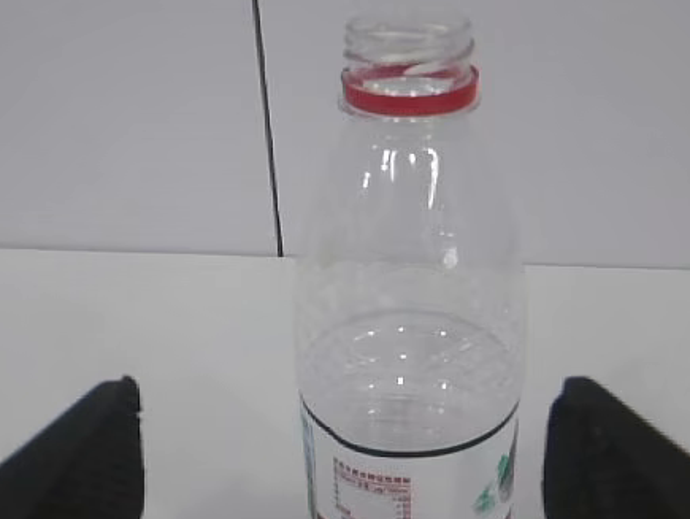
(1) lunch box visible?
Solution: no
(2) which of the spot at pixel x=424, y=88 and the bottle at x=410, y=370 does the camera see from farther away
Solution: The bottle at x=410, y=370 is further away.
(3) does the spot at pixel x=592, y=134 sit further than 100 cm away from the lens
Solution: no
(4) How far does the spot at pixel x=586, y=208 lie from the point of view of this shot (cm)? Roughly is fine.
Solution: I'd estimate 48 cm.
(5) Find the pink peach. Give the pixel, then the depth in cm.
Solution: I can't tell, because I don't see any pink peach.
